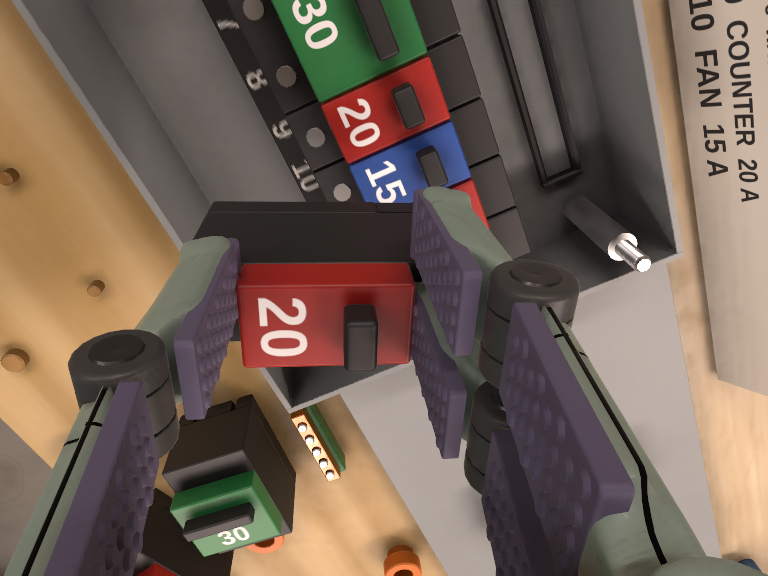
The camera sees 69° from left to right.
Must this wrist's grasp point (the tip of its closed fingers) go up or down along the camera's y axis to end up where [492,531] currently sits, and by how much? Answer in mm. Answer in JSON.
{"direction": "down", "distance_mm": 39}

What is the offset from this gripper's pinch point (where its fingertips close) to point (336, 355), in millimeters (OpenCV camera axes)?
(1, 14, 15)

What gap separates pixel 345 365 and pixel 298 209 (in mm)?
67

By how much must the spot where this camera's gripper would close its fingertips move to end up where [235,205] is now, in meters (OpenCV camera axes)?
(-0.036, -0.030, 0.053)

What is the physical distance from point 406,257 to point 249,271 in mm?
42

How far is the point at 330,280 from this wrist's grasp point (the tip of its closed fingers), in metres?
0.009

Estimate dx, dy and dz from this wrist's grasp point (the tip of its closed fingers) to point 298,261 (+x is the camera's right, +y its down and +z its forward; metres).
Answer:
(-0.009, -0.010, 0.016)

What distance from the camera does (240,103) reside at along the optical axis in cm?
26.9

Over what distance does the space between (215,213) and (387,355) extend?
0.074 metres

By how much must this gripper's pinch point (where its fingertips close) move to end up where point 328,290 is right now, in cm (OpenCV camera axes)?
(0.0, -0.3, 0.6)

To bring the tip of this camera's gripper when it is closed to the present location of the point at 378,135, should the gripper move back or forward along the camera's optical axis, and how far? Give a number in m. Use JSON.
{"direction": "forward", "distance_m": 0.084}

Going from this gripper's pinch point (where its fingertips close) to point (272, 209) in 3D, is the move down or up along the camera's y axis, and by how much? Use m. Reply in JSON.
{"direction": "up", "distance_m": 0.029}

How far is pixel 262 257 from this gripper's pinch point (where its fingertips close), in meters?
0.028

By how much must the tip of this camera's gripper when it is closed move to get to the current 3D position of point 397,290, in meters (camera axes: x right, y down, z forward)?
(0.017, -0.003, 0.008)

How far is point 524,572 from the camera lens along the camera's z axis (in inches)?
2.98

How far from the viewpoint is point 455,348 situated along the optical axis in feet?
0.338

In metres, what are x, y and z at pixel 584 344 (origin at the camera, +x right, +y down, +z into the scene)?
(0.125, 0.035, 0.345)

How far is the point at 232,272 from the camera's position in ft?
0.428

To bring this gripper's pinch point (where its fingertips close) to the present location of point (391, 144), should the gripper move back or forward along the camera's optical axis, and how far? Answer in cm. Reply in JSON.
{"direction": "forward", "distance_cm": 8.7}

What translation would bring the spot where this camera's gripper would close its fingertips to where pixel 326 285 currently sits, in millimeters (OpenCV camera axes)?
(-1, -4, 6)
